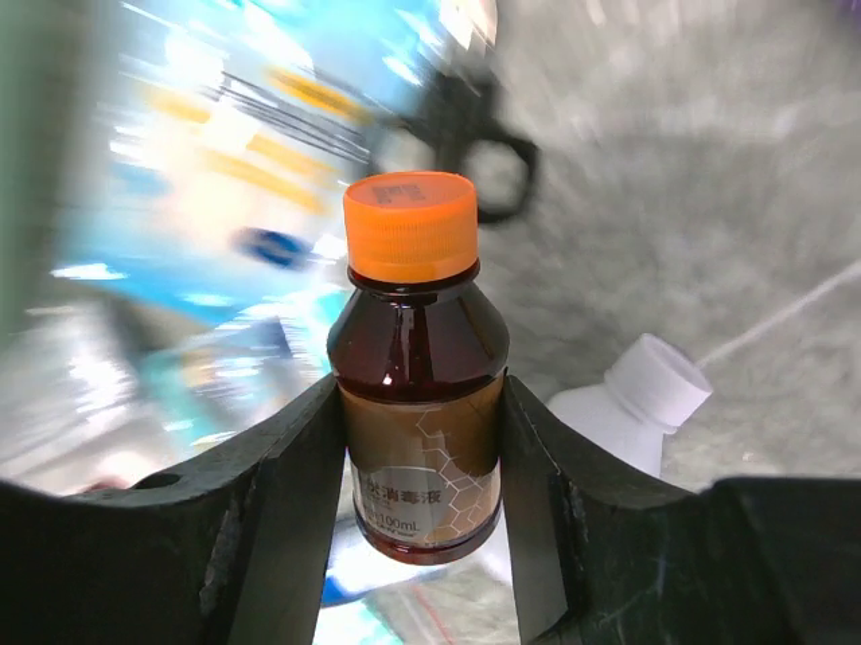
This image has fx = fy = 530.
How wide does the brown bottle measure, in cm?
4
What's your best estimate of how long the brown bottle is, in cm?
10
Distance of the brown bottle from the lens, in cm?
11
